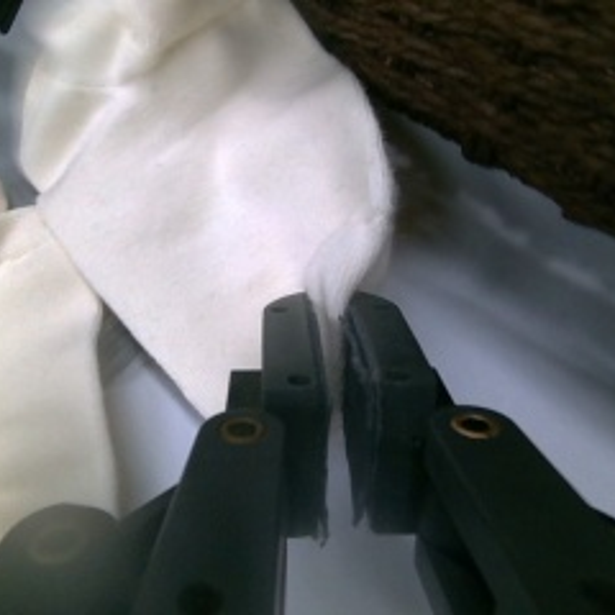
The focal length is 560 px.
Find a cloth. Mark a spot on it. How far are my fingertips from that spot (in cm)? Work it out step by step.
Where the fingertips would meet: at (322, 339), depth ≈ 11.2 cm
Cloth: at (201, 152), depth ≈ 12.5 cm
Forward = object depth − fingertip depth = 12.5 − 11.2 = 1.3 cm
Right of the fingertips ≈ -2.6 cm
Down from the fingertips ≈ -4.1 cm
Total distance = √(forward² + right² + down²) = √(1.3² + (-2.6)² + (-4.1)²) = 5.0 cm
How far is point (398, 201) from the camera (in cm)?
14.0
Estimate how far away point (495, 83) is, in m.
0.12
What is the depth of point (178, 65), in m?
0.13
